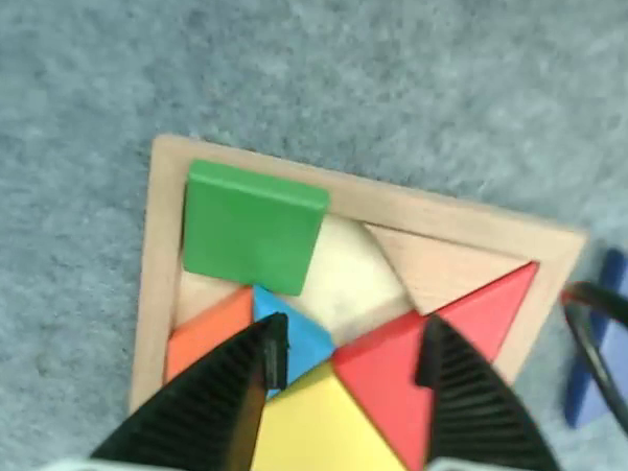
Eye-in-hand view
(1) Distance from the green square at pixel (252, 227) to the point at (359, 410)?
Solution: Approx. 73 millimeters.
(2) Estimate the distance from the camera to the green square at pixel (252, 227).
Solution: Approx. 126 millimeters.
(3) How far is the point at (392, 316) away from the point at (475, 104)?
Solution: Approx. 67 millimeters.
